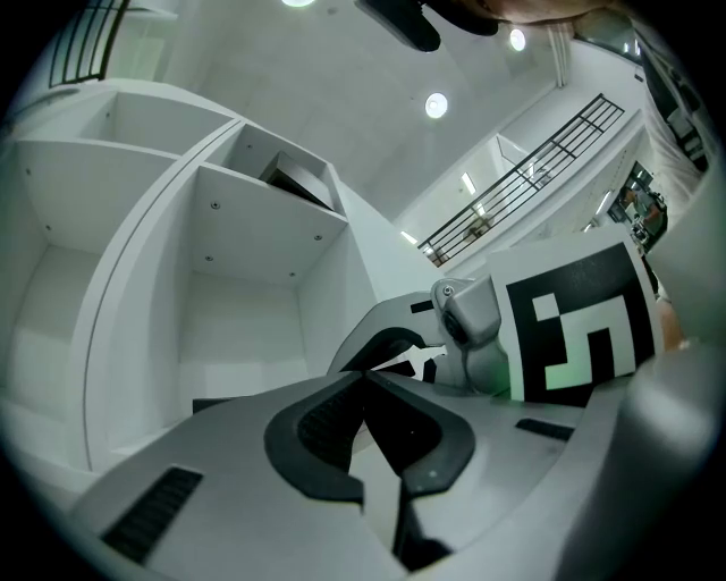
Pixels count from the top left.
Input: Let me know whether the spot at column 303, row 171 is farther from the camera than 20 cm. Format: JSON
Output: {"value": true}
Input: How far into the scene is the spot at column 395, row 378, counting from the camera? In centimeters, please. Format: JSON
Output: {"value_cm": 9.5}
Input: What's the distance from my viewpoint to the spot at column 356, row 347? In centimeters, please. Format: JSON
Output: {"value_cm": 13.6}
